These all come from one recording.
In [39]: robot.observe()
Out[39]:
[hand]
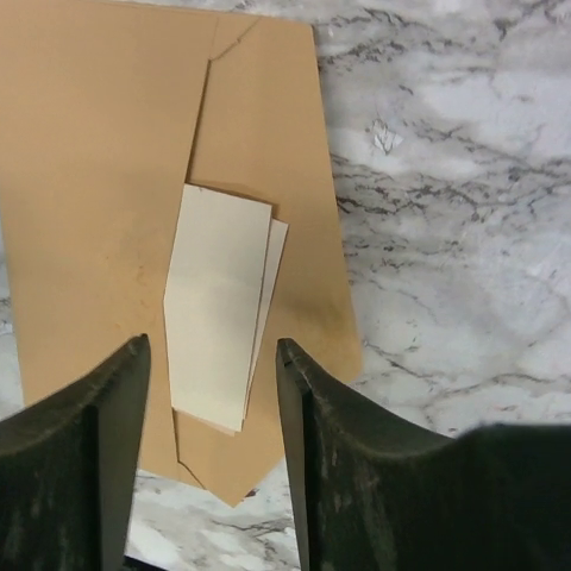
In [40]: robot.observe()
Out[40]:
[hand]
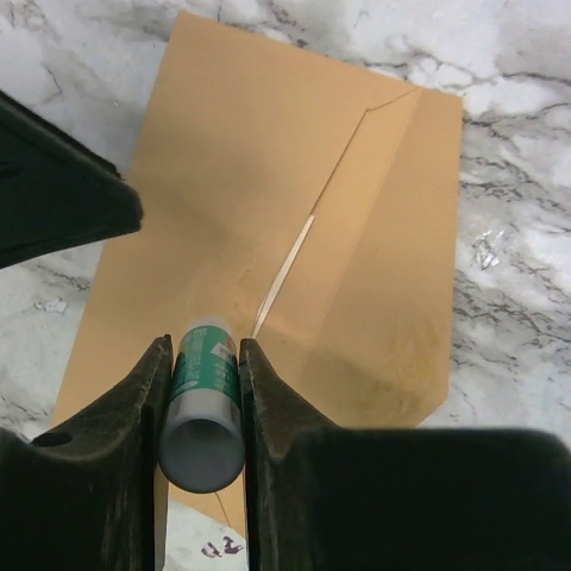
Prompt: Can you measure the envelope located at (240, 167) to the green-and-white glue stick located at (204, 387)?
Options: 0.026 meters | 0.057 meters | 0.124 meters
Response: 0.124 meters

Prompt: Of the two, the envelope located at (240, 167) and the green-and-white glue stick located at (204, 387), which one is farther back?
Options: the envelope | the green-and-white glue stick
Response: the envelope

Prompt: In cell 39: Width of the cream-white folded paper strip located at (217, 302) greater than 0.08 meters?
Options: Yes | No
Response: No

